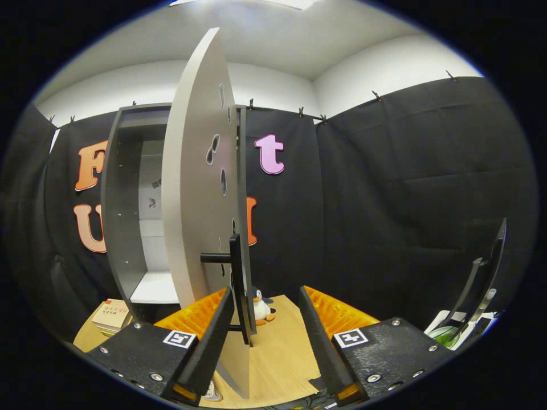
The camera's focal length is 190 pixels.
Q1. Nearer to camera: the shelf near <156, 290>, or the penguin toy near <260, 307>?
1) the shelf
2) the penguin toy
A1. 1

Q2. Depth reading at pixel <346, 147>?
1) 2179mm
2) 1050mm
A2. 2

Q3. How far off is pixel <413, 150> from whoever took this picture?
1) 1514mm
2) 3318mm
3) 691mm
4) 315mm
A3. 3

